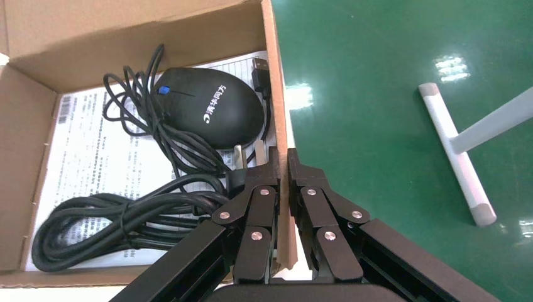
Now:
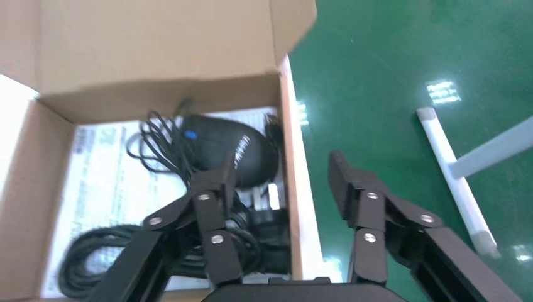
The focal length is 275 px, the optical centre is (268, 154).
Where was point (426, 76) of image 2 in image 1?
[429, 51]
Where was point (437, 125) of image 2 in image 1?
[439, 100]
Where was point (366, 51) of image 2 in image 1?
[367, 27]
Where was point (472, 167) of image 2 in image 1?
[473, 140]
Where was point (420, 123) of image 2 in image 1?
[422, 98]
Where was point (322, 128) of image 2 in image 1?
[322, 107]
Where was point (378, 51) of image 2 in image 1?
[379, 27]
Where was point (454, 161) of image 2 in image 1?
[455, 136]
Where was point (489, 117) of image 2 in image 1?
[493, 91]
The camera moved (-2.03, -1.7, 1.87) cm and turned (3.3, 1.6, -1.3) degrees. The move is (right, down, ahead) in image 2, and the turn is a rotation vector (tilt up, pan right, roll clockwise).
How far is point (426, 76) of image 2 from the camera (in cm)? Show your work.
In image 1: (429, 51)
Lens distortion: small
Corrected for the turn = (429, 51) rotated by (-3.3, -1.6, 1.3) degrees = (418, 74)
Shift in x = 418 − 426 = -8 px, too small to triangulate
Depth by eye ≈ 111.5 cm
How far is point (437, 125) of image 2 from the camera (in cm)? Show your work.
In image 1: (439, 100)
Lens distortion: small
Corrected for the turn = (439, 100) rotated by (-3.3, -1.6, 1.3) degrees = (428, 121)
Shift in x = 428 − 437 = -9 px, too small to triangulate
Depth by eye ≈ 101.6 cm
